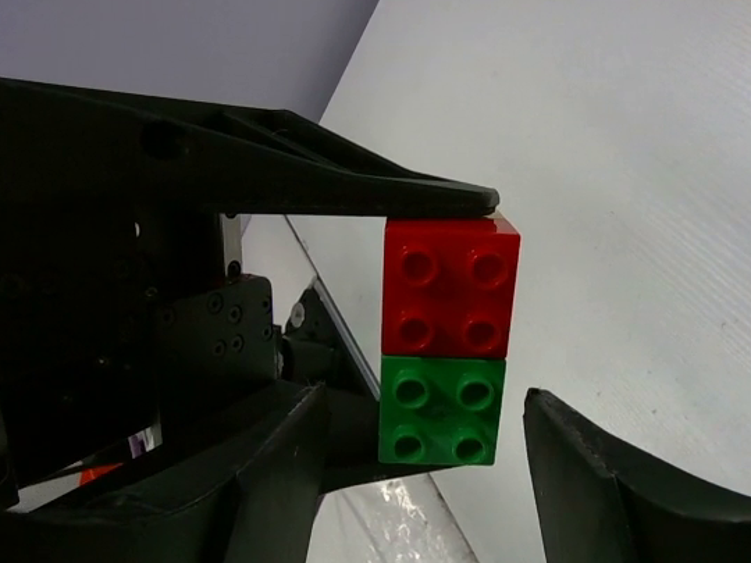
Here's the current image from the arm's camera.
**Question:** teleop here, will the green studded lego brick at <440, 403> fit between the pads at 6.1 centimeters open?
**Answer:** Yes

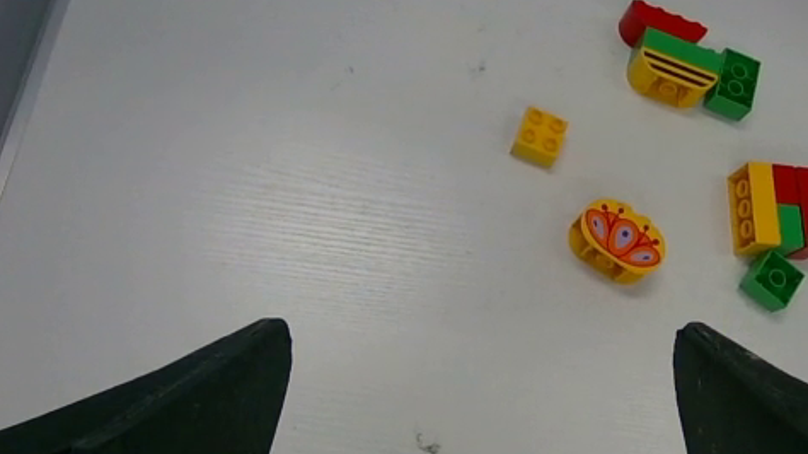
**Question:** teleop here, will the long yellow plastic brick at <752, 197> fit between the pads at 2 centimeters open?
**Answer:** No

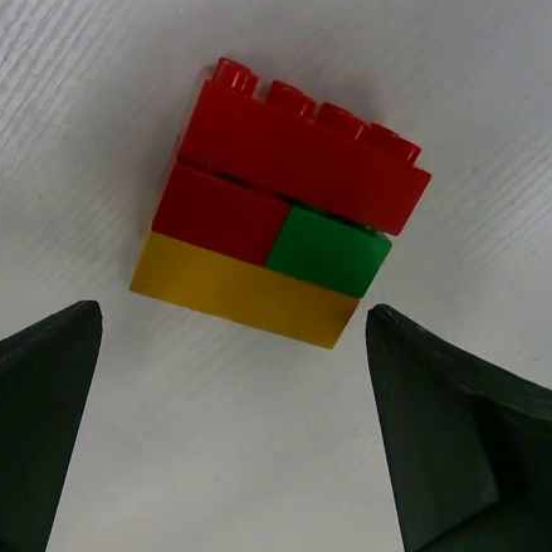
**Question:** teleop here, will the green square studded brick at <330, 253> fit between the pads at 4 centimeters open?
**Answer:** Yes

